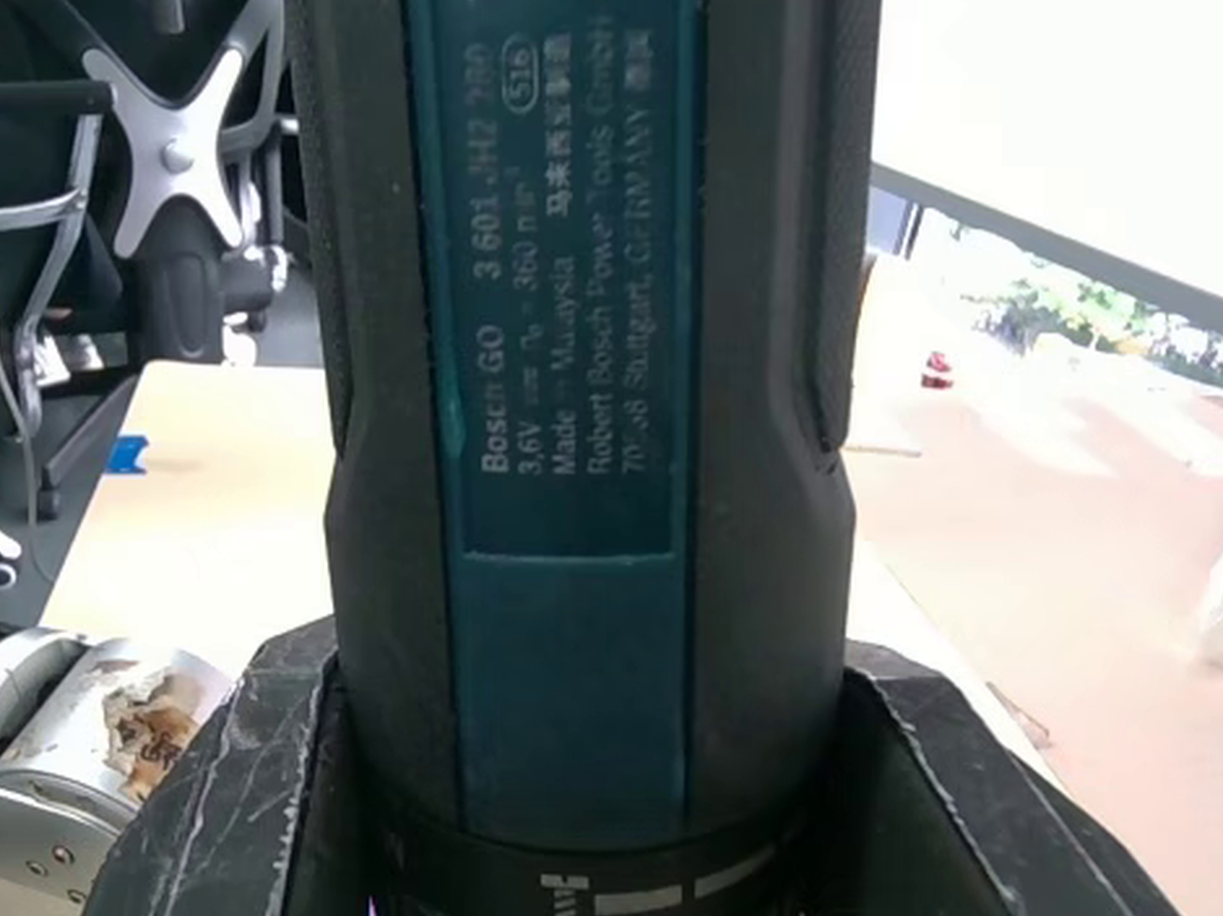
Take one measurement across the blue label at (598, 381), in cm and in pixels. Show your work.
Actual span ≈ 1.5 cm
Opposite edges: (438, 381), (690, 381)
Span in the image = 690 − 438 = 252 px
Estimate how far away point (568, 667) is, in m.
0.065
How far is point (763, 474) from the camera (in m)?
0.061
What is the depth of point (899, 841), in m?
0.067
